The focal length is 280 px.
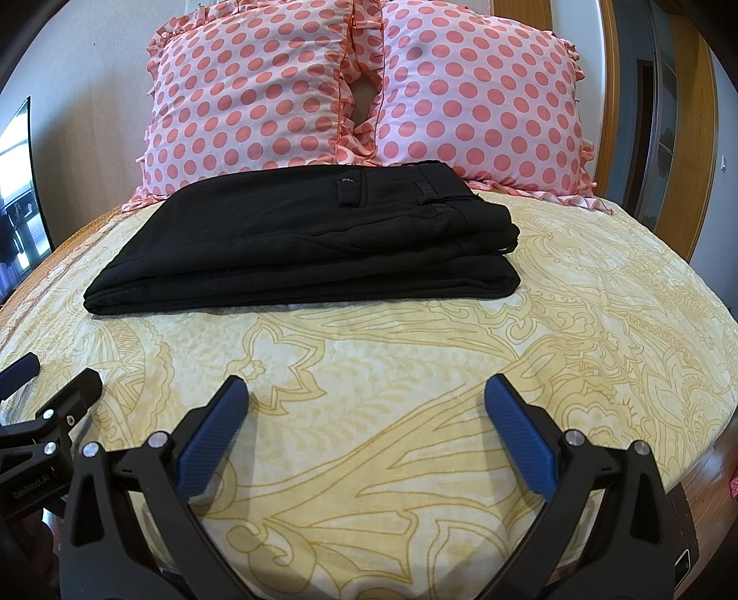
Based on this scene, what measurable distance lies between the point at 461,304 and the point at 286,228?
0.128m

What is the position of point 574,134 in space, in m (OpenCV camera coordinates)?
(0.359, -0.290, 0.330)

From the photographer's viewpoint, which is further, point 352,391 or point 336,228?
point 336,228

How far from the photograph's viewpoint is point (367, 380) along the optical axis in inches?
4.71

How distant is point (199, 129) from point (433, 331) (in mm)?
506

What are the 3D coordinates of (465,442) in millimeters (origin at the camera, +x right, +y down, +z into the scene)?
(37, 54, 94)

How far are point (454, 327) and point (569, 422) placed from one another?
0.254ft

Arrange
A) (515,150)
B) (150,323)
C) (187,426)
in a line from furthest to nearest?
(515,150) > (150,323) > (187,426)

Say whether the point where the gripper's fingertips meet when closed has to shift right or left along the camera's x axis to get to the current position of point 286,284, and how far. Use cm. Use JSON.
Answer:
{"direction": "left", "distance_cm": 4.5}

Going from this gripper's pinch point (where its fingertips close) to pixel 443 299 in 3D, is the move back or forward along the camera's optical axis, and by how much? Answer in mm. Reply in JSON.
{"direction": "forward", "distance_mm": 36}

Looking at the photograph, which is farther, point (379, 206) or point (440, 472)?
point (379, 206)

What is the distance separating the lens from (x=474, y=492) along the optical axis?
0.078m

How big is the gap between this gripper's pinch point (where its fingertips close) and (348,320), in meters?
0.036

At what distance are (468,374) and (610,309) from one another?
13.7 centimetres

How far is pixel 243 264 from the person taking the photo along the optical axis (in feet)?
0.483

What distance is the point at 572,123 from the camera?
0.322 metres

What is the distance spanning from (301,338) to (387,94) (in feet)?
1.496

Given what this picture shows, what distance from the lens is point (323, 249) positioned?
0.148 meters

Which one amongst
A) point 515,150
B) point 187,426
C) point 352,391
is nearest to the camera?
point 187,426

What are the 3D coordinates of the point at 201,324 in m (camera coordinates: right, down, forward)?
(-0.097, 0.014, 0.145)

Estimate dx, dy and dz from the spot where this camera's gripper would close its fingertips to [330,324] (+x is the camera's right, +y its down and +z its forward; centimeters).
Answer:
(-2.1, -2.4, 1.8)

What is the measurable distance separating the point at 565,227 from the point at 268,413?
35.2cm

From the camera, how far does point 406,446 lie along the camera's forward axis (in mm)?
95

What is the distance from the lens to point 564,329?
0.139m

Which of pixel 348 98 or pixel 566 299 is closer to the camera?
pixel 566 299

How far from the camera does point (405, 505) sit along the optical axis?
7.6 centimetres

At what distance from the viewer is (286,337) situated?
0.459 ft
